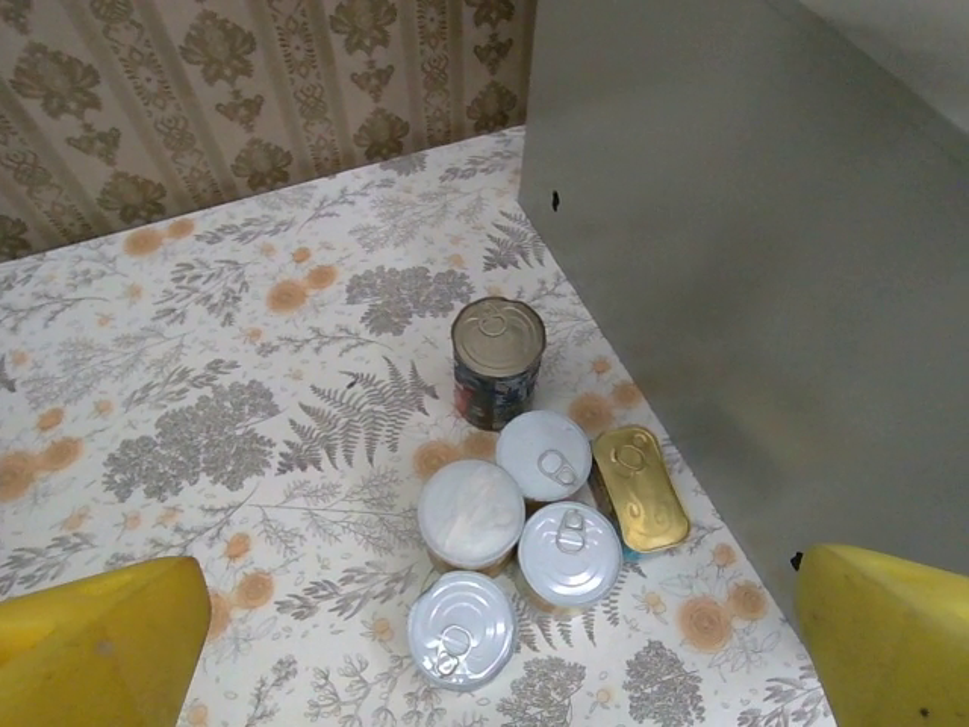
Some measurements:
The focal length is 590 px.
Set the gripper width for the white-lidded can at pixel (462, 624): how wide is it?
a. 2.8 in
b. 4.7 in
a. 2.8 in
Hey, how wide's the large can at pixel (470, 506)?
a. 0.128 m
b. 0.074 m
b. 0.074 m
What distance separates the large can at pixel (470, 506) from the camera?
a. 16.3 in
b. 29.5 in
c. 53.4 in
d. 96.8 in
a. 16.3 in
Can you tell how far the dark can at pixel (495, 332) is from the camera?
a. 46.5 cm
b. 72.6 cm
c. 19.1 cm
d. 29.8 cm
a. 46.5 cm
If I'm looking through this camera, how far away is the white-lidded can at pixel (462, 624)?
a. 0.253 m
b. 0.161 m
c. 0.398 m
c. 0.398 m
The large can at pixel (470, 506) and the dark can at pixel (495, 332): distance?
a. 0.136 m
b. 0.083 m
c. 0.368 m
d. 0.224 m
a. 0.136 m
